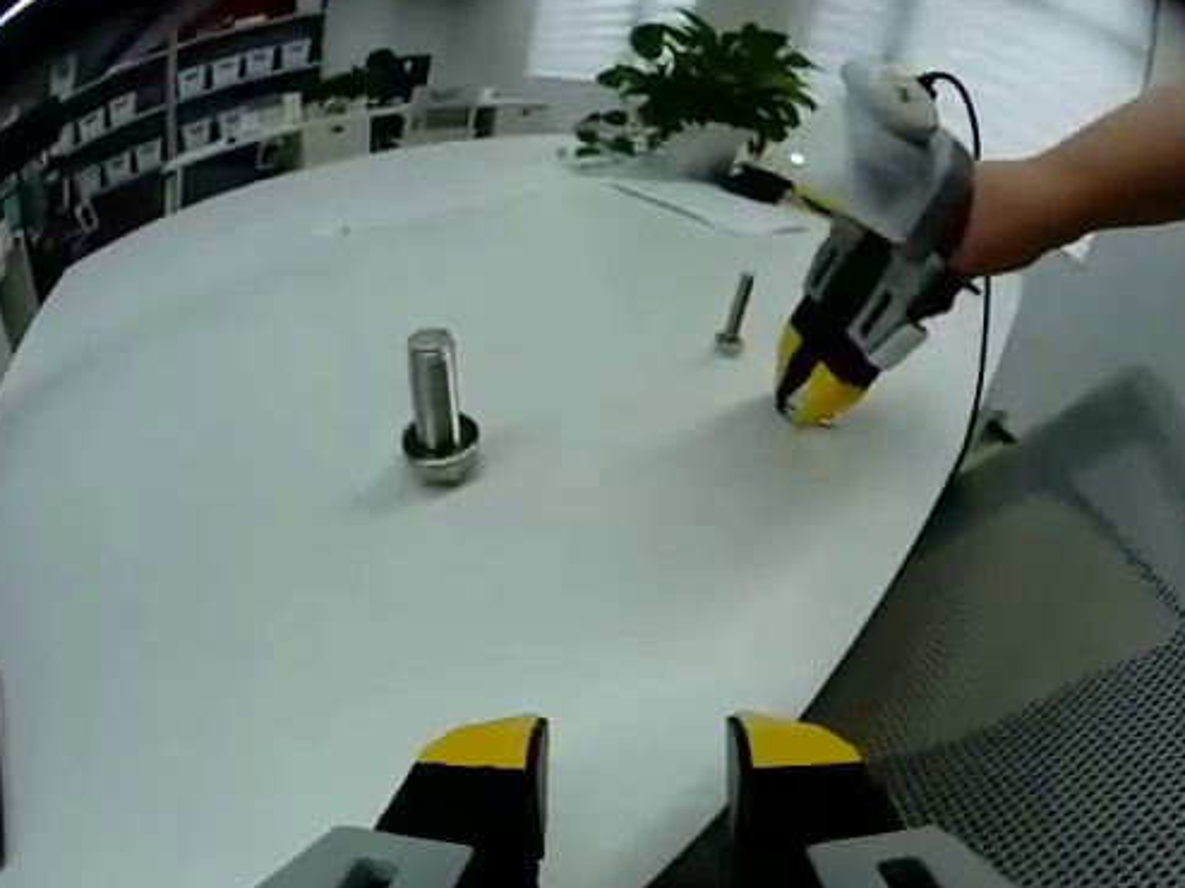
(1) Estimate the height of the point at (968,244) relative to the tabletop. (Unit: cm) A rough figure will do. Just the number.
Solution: 14
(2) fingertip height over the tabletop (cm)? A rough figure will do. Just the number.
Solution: 4
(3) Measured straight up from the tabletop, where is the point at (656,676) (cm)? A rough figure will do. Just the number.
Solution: 0
